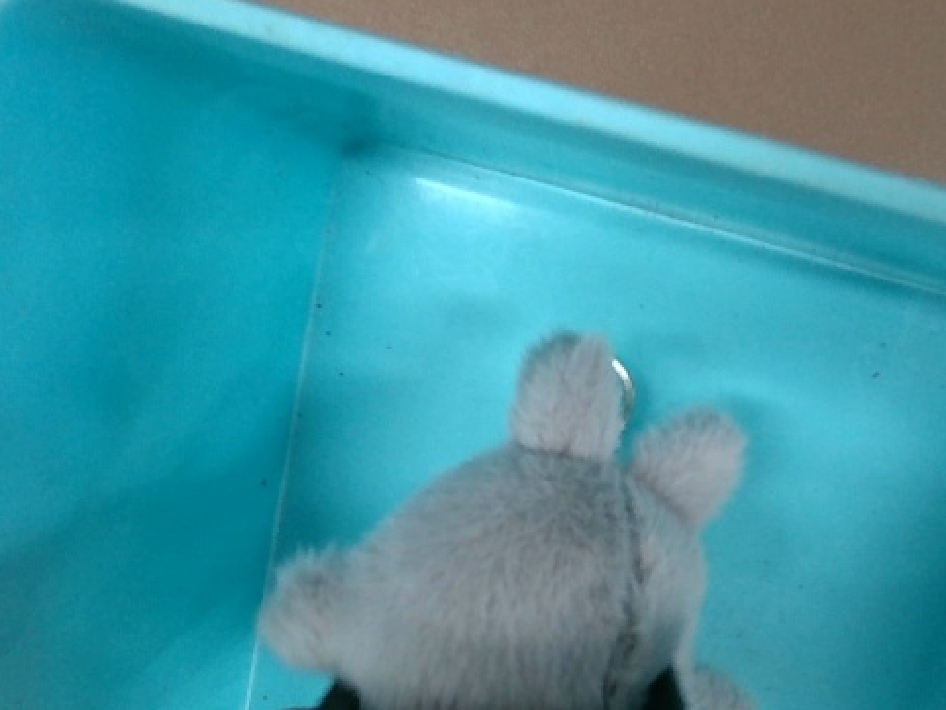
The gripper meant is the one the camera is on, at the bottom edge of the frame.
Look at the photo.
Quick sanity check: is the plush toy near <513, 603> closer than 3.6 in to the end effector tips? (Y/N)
Y
